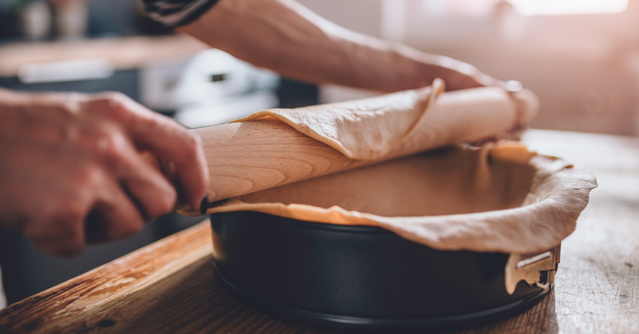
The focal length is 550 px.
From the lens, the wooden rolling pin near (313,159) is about 420 mm away.
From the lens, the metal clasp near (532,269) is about 360 mm away.
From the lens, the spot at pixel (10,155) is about 269 mm away.
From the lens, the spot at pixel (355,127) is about 446 mm away.
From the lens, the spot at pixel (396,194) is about 527 mm away.
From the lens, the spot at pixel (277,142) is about 399 mm away.
